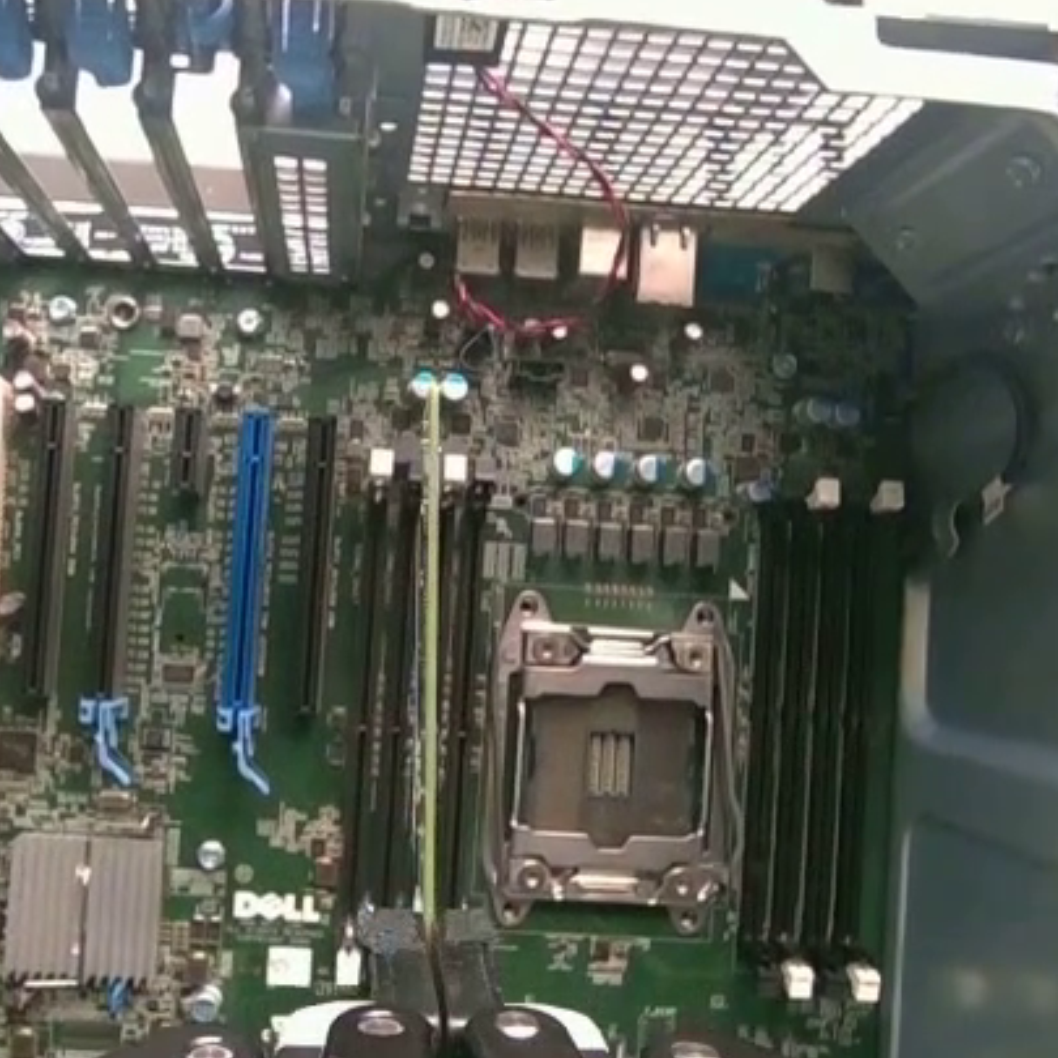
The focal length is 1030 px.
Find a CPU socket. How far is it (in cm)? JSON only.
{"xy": [615, 727], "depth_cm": 32.1}
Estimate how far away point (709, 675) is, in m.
0.320
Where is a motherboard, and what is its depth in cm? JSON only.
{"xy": [322, 609], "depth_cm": 31.5}
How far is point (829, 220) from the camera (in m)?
0.295
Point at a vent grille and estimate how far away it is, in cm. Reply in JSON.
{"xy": [711, 121], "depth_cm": 24.2}
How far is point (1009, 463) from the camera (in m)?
0.281
